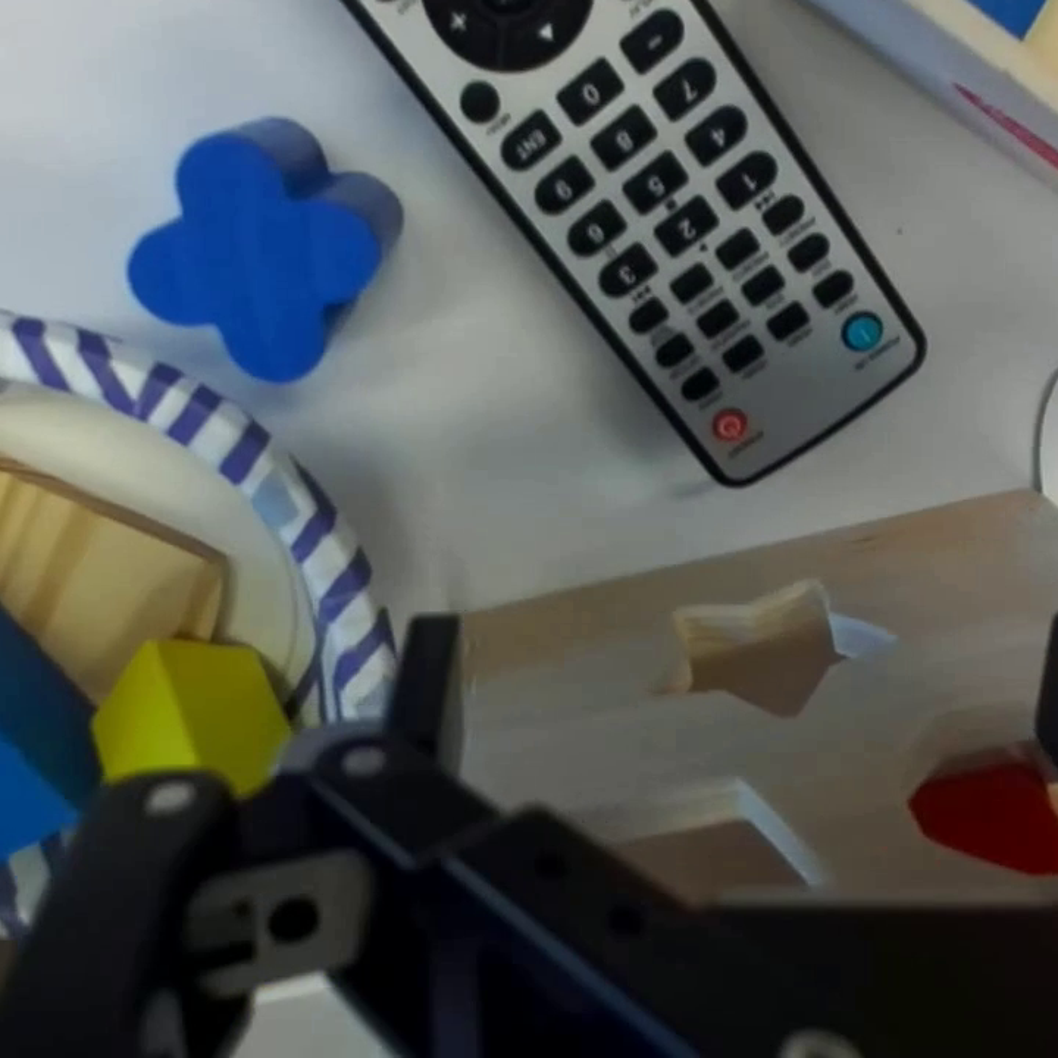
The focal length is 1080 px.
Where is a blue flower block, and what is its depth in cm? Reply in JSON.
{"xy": [257, 250], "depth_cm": 17.8}
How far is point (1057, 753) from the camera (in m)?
0.156
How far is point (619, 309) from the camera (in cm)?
20.3
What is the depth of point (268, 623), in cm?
24.8
